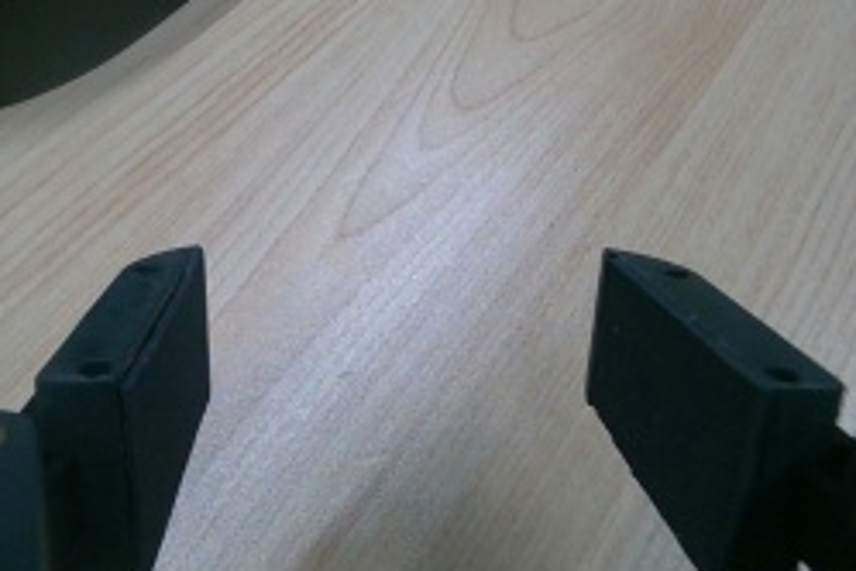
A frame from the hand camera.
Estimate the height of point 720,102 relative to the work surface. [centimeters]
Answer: About 0.0cm
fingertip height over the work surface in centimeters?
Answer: About 3.1cm
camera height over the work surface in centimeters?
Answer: About 12.8cm
